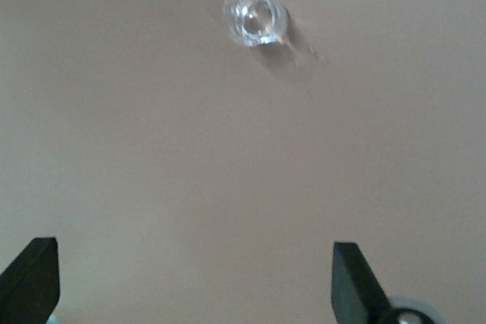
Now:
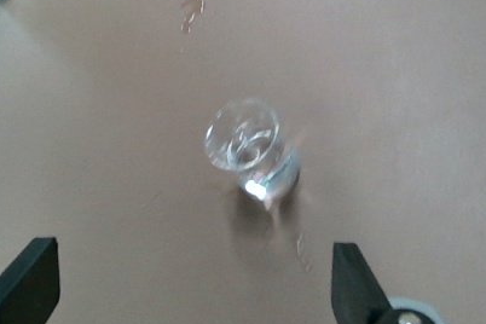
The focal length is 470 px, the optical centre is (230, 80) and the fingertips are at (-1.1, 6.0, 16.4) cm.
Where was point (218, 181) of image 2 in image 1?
[240, 47]
